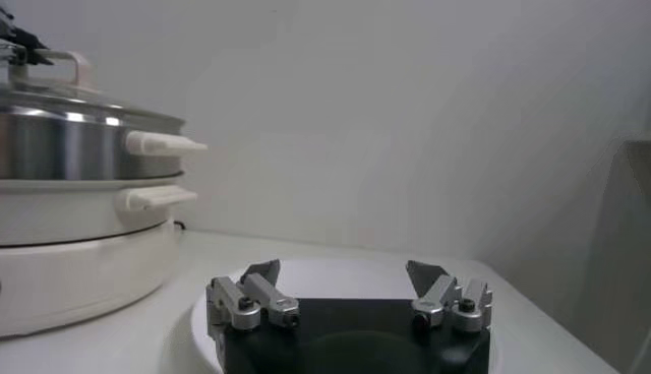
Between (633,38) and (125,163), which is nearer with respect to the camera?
(125,163)

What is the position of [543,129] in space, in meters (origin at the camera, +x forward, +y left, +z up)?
(0.654, -0.419, 0.120)

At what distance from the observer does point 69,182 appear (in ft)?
0.99

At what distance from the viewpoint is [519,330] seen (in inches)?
16.47

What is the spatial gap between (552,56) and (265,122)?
0.57m

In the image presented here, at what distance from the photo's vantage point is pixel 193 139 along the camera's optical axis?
2.330ft

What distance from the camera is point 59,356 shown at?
28.6 centimetres

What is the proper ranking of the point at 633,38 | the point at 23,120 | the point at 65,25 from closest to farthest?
1. the point at 23,120
2. the point at 633,38
3. the point at 65,25

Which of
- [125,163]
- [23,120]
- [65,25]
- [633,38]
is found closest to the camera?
[23,120]

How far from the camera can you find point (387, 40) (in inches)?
25.65

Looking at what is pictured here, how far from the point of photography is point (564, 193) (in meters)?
0.67

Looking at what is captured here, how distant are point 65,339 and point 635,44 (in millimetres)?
957

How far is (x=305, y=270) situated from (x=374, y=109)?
1.173 feet

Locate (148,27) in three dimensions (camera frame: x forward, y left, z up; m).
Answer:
(0.685, 0.371, 0.334)

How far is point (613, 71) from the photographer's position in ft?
2.06

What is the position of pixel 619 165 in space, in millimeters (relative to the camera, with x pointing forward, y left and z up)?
(653, -568, 50)

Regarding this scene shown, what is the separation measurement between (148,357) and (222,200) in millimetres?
455

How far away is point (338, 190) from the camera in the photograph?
0.70 metres

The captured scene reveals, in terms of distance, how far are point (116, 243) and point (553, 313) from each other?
0.81m

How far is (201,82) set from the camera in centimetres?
69.4

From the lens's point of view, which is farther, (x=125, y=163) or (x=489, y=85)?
(x=489, y=85)

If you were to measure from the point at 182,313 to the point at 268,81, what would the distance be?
0.47m
